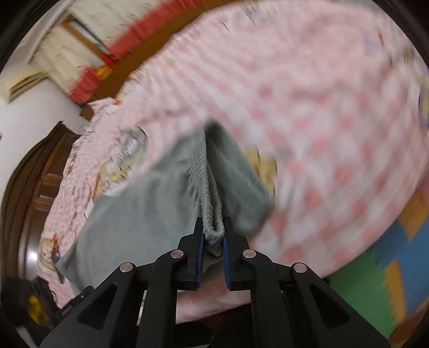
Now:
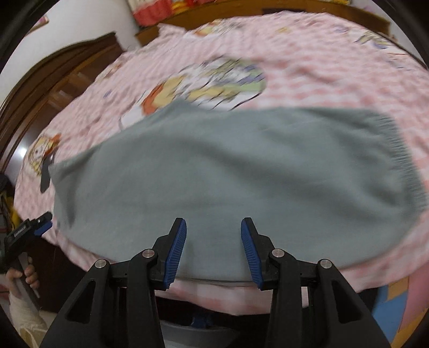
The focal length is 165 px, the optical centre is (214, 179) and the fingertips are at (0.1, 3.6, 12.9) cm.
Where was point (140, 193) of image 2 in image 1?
[101, 263]
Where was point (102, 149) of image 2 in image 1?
[79, 241]
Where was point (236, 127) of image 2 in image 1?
[122, 206]
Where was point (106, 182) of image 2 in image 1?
[87, 262]
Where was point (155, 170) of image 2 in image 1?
[101, 248]
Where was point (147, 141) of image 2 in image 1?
[92, 231]
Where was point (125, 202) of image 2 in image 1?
[98, 270]
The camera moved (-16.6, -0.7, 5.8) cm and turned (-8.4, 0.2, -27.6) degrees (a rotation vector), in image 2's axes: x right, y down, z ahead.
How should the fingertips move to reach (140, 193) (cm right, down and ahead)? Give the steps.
Same point in image 1: (101, 263)
Lens distortion: too large to triangulate
Depth by eye ~ 17.3 cm
Right of the camera ~ -8.4 cm
Down from the camera ~ 1.5 cm
From the fingertips = (right, down, depth) - fingertips = (-8.4, 1.5, 17.3) - (0.1, 3.6, 12.9) = (-8.5, -2.1, 4.4) cm
If I closed now, would that point be between the fingertips? no
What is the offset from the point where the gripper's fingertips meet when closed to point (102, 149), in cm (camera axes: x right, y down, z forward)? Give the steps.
Same point in image 1: (79, 241)
Lens distortion: too large to triangulate
Depth by eye ~ 23.0 cm
Right of the camera ~ -19.0 cm
Down from the camera ~ -5.2 cm
From the fingertips = (right, down, depth) - fingertips = (-19.0, -5.2, 23.0) - (0.1, 3.6, 12.9) = (-19.1, -8.8, 10.1) cm
If I closed now, would that point be between the fingertips? no
